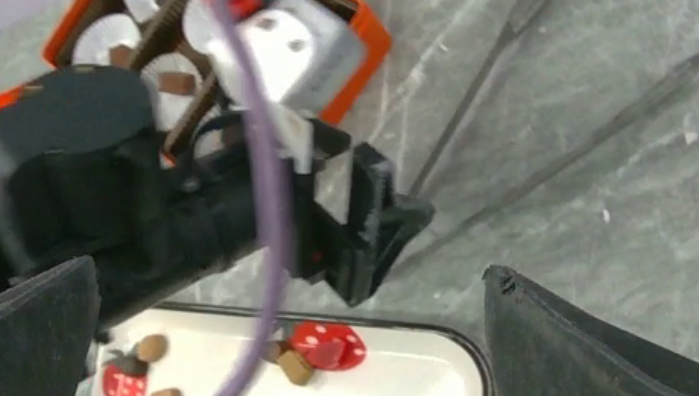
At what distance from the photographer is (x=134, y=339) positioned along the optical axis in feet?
1.919

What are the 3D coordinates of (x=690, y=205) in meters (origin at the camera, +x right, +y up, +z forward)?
(0.220, -0.005, 0.440)

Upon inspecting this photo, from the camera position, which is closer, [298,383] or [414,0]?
[298,383]

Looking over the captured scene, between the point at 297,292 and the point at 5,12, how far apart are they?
0.558 metres

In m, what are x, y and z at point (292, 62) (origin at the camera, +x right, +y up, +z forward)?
(-0.024, 0.056, 0.273)

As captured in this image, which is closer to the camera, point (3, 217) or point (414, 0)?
point (3, 217)

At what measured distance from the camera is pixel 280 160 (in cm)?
30.2

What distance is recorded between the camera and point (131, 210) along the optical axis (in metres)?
0.261

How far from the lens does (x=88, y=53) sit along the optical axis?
68.8 cm

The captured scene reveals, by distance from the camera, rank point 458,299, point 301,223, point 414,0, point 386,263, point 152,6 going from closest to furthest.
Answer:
point 301,223 < point 386,263 < point 458,299 < point 414,0 < point 152,6

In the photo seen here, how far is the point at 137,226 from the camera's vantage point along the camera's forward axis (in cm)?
27.1

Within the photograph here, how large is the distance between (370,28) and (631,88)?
20.0cm

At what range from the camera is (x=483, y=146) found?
1.666 feet

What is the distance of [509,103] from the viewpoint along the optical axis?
509 mm

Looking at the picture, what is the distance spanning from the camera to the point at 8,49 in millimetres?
795

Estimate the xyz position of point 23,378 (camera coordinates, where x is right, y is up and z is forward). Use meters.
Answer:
(-0.056, -0.031, 0.110)

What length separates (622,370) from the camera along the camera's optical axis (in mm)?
88

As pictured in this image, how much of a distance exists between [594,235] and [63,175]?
35.3 cm

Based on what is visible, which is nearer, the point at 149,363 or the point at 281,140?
the point at 281,140

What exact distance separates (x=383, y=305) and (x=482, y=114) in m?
0.166

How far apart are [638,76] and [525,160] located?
97 mm

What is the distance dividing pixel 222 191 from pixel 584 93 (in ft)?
0.978

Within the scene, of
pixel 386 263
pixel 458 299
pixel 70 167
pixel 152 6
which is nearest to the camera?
pixel 70 167
